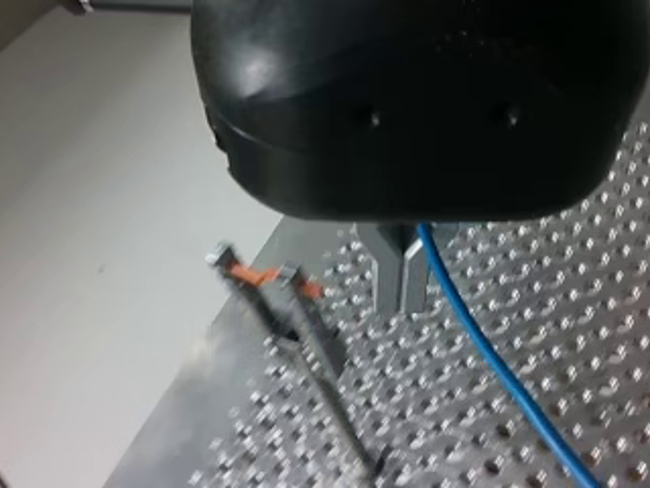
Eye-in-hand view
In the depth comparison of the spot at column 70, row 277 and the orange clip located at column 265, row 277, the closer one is the orange clip located at column 265, row 277.
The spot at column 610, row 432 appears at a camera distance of 289mm.
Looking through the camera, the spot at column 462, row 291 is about 363mm away.
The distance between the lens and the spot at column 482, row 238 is 385mm.
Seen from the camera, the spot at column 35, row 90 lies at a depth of 2190mm.
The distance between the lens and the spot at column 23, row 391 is 1322mm.
